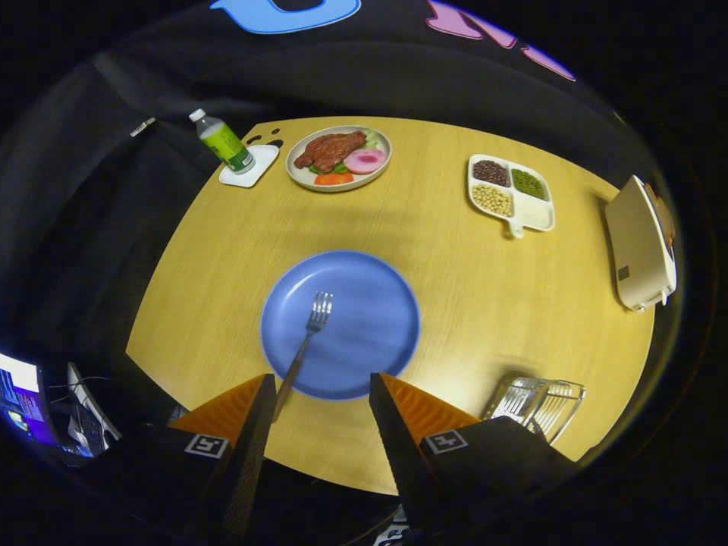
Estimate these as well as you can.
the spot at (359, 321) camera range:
30.8 centimeters.
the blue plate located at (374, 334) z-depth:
29.9 centimeters.
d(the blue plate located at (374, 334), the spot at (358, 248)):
14.3 centimeters.
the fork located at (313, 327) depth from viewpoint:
31.0 centimeters.
